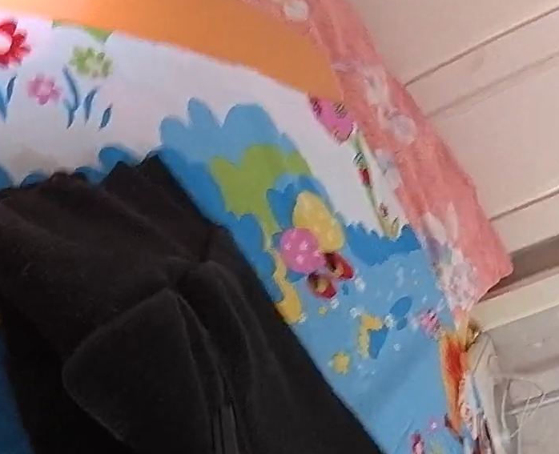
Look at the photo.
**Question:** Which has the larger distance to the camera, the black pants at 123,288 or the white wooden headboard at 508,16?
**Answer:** the white wooden headboard

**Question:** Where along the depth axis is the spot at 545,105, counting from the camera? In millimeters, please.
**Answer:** about 817 mm

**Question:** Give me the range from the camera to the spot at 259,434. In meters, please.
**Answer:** about 0.17 m

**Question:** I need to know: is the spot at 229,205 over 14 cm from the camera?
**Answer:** yes

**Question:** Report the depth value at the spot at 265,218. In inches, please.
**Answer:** about 13 in

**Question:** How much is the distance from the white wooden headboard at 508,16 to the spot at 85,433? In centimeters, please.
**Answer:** about 99 cm

